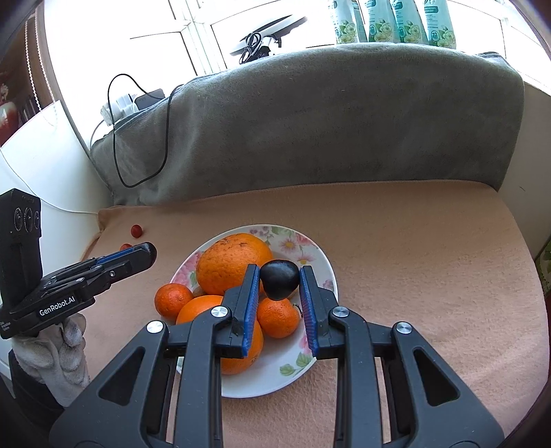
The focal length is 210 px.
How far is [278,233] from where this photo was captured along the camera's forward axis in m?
0.23

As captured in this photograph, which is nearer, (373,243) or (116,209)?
(373,243)

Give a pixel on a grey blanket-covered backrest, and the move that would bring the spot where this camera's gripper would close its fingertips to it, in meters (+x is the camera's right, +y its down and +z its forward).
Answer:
(310, 124), offset (0.038, -0.143, 0.095)

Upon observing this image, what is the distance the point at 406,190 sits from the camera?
23.8 cm

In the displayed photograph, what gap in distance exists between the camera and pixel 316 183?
291 millimetres

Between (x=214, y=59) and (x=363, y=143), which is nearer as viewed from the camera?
(x=363, y=143)

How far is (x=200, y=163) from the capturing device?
28.1 cm

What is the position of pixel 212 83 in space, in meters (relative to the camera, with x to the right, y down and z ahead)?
(-0.079, -0.164, 0.215)

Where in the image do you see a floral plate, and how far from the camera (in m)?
(276, 376), 0.125 m

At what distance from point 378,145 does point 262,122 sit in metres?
0.14

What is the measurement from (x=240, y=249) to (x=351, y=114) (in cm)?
18.3

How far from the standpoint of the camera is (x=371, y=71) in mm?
163

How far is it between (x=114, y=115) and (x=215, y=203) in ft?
0.92

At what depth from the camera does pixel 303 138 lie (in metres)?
0.24

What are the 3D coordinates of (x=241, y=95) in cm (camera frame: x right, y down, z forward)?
(-4.0, -13.8, 21.1)

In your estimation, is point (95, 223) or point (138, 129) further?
point (95, 223)

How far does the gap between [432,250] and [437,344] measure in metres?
0.10

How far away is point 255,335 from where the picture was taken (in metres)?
0.14

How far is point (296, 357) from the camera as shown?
0.13 m
